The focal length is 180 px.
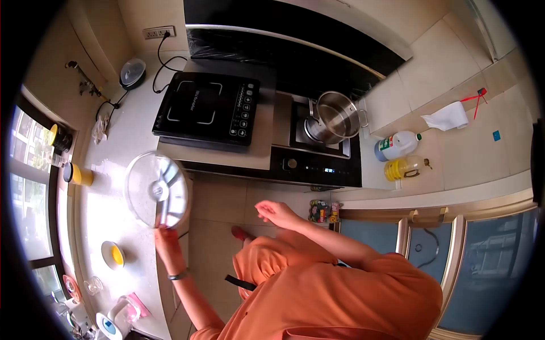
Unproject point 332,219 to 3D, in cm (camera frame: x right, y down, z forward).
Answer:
(43.2, 44.2, 127.8)

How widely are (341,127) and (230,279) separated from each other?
754mm

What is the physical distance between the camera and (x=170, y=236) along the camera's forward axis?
0.362 m

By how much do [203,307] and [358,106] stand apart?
1.136 m

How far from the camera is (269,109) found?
0.651 metres

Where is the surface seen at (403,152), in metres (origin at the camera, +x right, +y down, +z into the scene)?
(0.633, -0.056, 0.720)

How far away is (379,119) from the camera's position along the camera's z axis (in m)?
0.756

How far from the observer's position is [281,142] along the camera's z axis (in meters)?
0.725

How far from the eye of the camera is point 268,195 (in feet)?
4.886

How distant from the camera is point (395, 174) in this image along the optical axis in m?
0.764

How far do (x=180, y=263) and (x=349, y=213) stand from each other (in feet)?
4.636

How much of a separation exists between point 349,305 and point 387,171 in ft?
2.747

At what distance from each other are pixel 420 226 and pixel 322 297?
885mm

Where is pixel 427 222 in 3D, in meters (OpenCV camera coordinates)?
(0.827, 0.323, 0.657)

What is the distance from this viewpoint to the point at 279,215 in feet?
1.499

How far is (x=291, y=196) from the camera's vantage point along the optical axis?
4.917 feet

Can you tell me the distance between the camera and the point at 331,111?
0.720m
